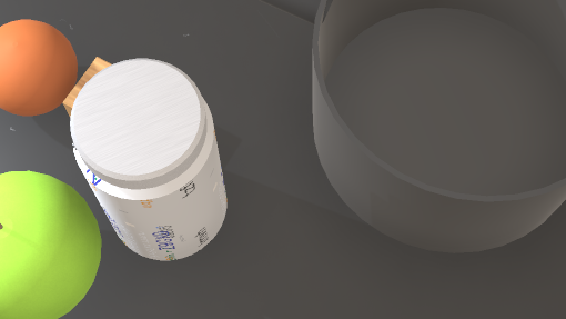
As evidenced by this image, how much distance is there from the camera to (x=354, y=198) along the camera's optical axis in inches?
20.30

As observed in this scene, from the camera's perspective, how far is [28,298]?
1.495 ft

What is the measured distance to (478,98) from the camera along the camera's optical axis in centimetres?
55.9

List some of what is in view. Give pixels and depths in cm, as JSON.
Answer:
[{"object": "jar", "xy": [151, 157], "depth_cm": 41.2}, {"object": "pot", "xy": [430, 61], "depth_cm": 56.9}, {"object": "ball", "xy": [27, 67], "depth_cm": 51.3}]

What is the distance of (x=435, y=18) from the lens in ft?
1.904

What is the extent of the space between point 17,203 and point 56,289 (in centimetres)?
4.7

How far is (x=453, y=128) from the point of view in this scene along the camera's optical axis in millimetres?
551

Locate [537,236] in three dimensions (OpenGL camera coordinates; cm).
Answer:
(14.8, -4.4, -53.0)

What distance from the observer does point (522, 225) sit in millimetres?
492

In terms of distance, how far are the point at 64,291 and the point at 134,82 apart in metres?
0.117

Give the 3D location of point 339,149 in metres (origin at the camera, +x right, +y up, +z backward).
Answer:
(0.030, 0.005, -0.480)

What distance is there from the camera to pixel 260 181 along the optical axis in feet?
1.783

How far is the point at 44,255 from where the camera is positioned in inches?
17.89

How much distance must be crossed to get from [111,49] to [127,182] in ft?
0.613
